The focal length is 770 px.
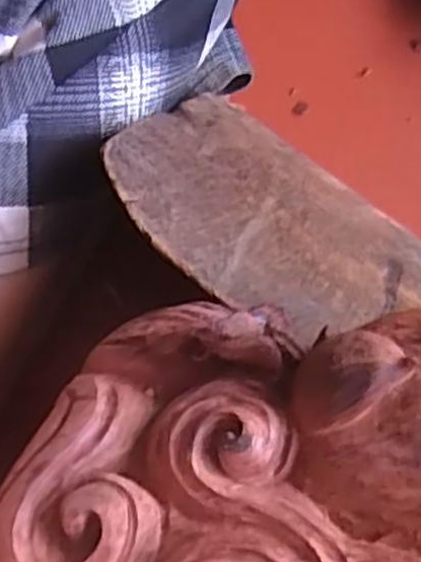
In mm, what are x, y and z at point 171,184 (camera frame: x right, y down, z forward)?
(-15, -37, 291)

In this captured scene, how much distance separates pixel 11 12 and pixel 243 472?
0.599ft

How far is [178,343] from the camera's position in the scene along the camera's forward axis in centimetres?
23.7

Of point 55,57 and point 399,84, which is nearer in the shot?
point 55,57

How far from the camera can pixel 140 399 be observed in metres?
0.24

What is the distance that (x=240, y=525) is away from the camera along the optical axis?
20.4 cm

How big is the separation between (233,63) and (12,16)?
0.421ft

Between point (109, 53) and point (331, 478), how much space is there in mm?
179

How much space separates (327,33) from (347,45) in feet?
0.04

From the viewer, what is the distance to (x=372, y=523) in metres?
0.20

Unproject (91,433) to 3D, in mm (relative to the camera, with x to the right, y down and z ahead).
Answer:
(-32, 41, 226)

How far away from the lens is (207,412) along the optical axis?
217mm

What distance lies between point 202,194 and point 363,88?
0.476 ft

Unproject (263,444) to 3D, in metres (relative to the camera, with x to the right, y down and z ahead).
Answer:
(0.014, 0.042, 0.210)

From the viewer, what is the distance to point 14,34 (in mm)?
283

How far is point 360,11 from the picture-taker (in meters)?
0.39

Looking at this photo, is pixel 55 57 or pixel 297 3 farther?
pixel 297 3

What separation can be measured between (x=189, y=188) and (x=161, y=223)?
0.03 m

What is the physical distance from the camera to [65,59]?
11.25 inches

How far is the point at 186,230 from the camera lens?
0.28 metres
